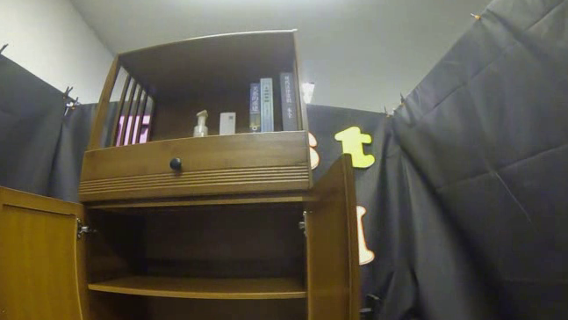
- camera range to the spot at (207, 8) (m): 1.52
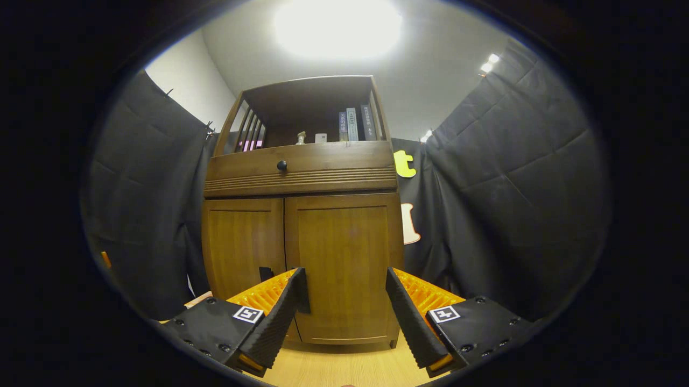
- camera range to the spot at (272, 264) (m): 0.34
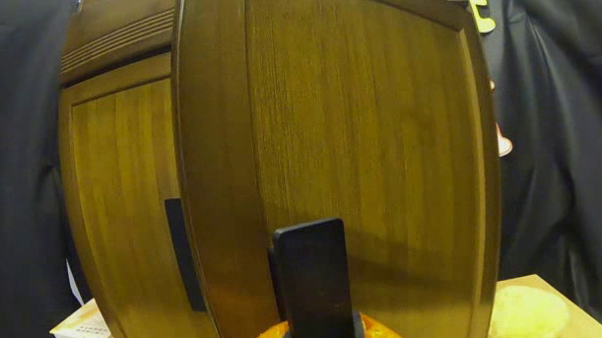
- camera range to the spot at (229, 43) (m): 0.14
